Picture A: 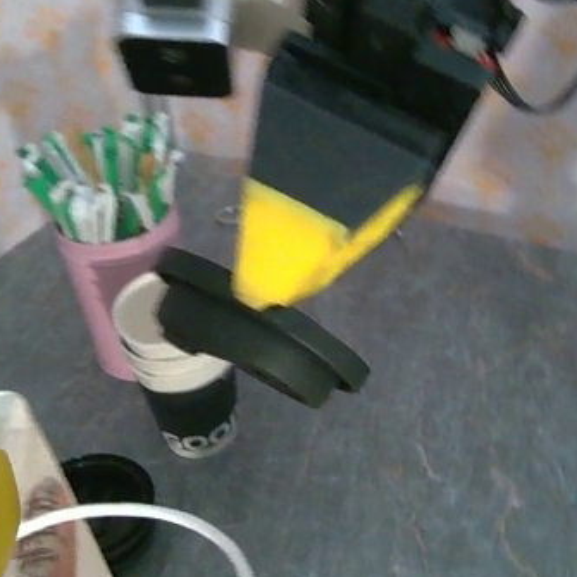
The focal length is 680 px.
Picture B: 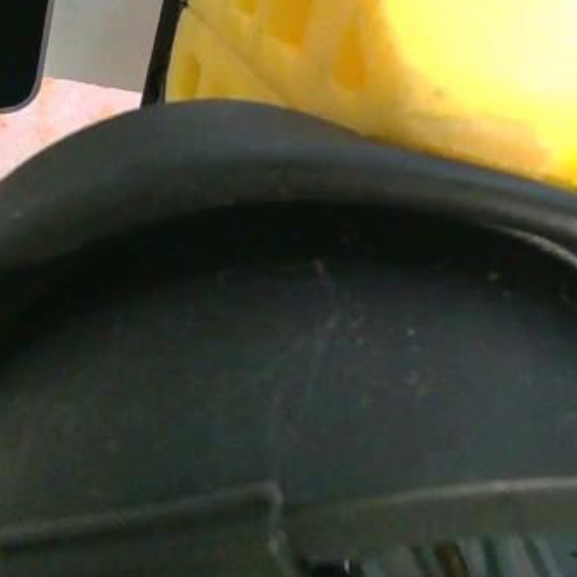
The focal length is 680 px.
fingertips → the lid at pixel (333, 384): 5.7 centimeters
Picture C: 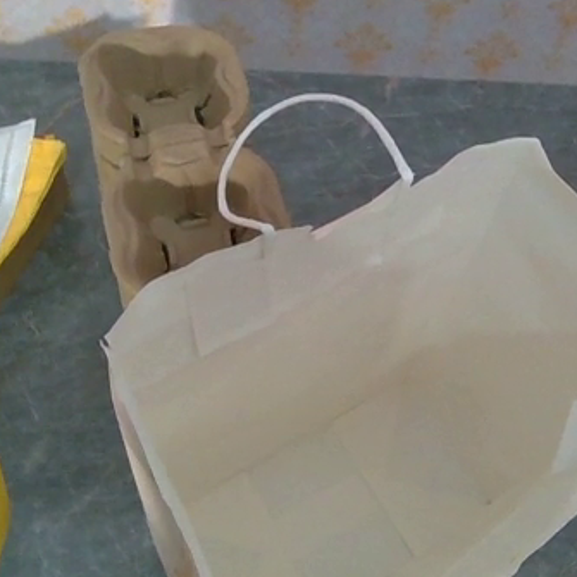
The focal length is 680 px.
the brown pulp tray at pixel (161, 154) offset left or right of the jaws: 10.9 centimeters left
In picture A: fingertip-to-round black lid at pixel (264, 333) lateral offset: 2.2 centimeters left
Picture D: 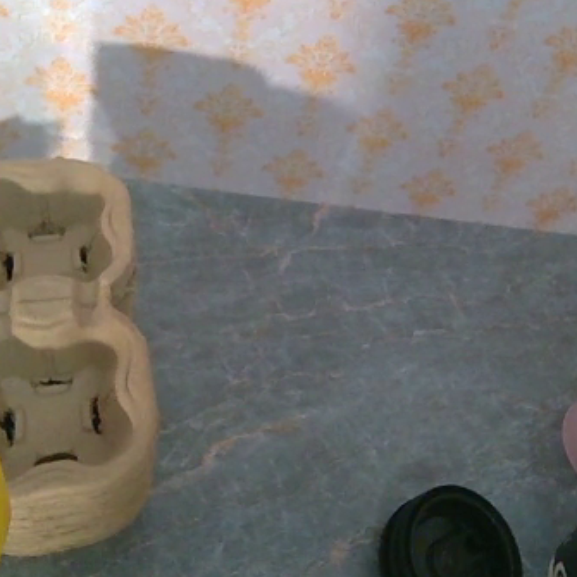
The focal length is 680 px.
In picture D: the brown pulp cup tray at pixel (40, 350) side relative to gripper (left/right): left
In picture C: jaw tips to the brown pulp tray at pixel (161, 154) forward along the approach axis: 33.3 centimeters
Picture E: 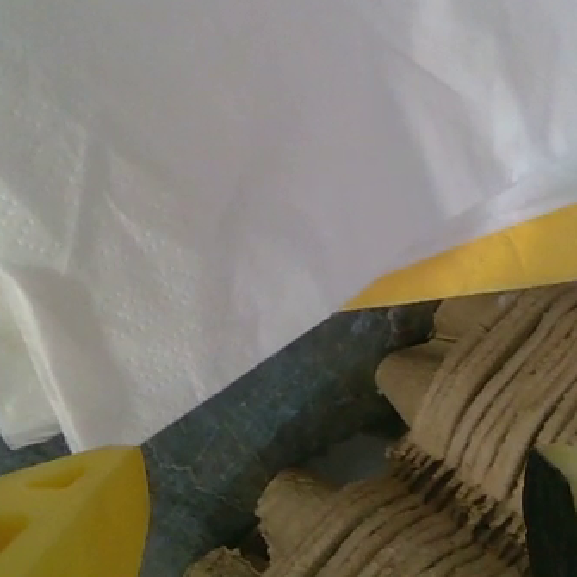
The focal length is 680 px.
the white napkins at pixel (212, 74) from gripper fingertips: 7.3 centimeters
